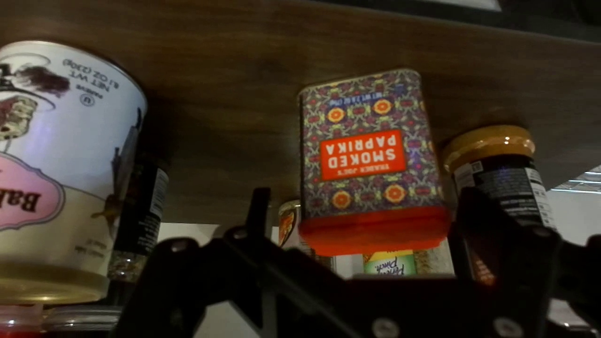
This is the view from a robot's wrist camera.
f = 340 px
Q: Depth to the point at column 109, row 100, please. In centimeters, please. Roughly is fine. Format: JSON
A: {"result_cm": 16}
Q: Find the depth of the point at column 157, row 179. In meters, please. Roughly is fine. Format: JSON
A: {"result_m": 0.24}
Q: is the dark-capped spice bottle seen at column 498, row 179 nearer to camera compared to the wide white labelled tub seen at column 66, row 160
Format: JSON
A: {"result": false}
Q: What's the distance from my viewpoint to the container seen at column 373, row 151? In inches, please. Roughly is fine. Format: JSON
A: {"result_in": 6}
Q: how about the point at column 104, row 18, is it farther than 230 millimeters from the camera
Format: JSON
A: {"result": false}
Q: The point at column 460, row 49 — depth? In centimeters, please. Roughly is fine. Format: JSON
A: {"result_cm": 16}
